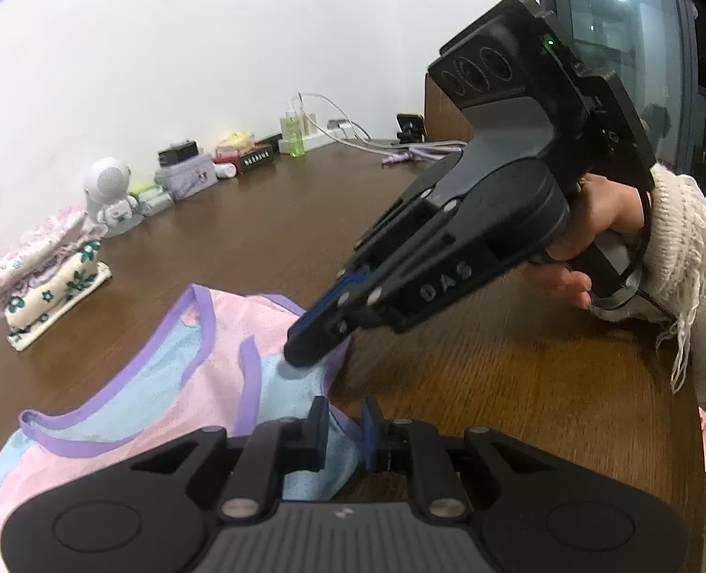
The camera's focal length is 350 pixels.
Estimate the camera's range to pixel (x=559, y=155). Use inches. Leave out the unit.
4.6

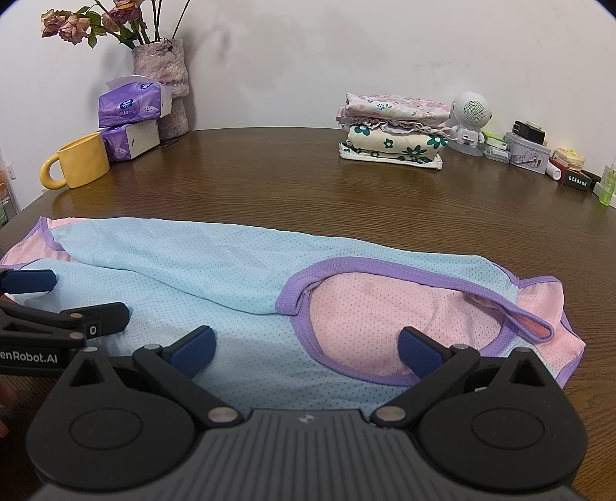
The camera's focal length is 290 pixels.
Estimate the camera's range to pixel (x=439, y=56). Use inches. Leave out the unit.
17.5

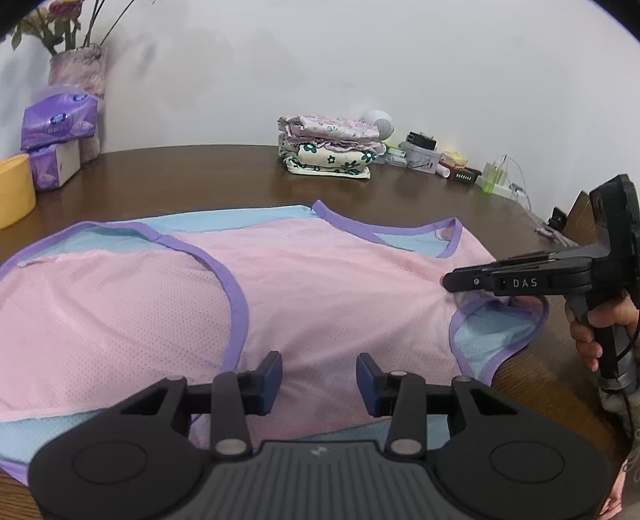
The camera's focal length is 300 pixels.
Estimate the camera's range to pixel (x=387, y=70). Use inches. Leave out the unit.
23.2

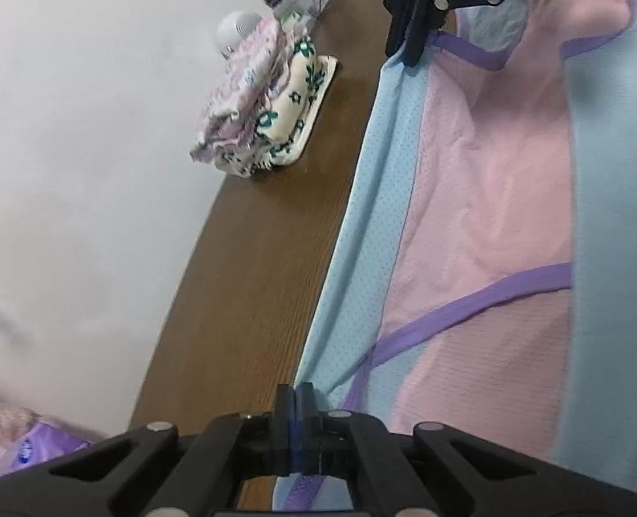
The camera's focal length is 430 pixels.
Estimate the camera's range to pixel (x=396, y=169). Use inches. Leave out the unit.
9.5

